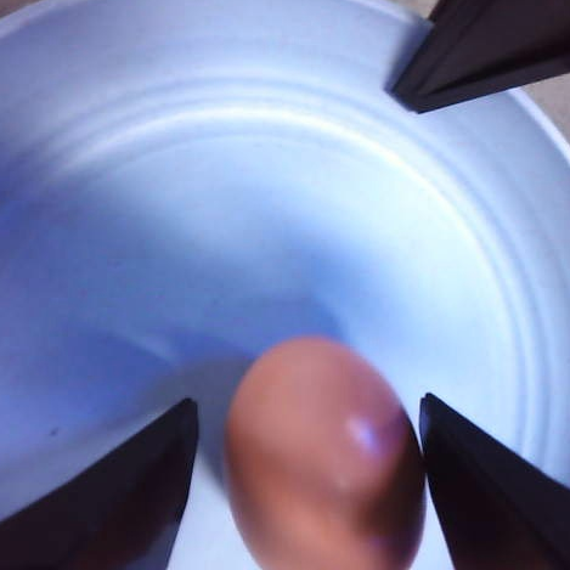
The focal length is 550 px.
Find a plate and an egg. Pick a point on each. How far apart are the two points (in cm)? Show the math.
Plate: pixel (178, 180), depth ≈ 16.5 cm
Egg: pixel (327, 478), depth ≈ 10.6 cm
Offset in the image plane ≈ 8.0 cm
Depth offset = 16.5 − 10.6 = 5.9 cm
Straight-line distance = √(offset in the image plane² + depth offset²) = √(8.0² + 5.9²) = 9.9 cm
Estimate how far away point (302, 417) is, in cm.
11.2
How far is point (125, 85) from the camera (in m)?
0.14
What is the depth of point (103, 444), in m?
0.15
